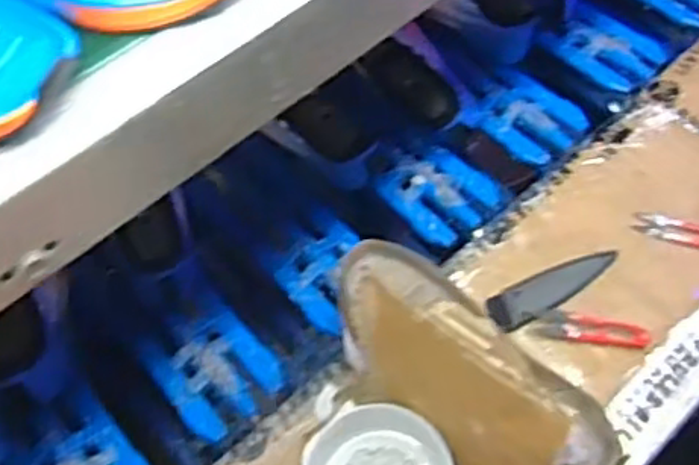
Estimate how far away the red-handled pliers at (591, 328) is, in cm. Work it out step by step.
Edge pixels: (529, 324), (653, 343)
Actual span across the view ≈ 10.9 cm
Span in the image = sqrt((653 - 529)^2 + (343 - 324)^2) = 125 px
Focal length ≈ 850 px
Distance from the camera = focal length * actual span / span in the image = 850 * 10.9 / 125 = 74.1 cm
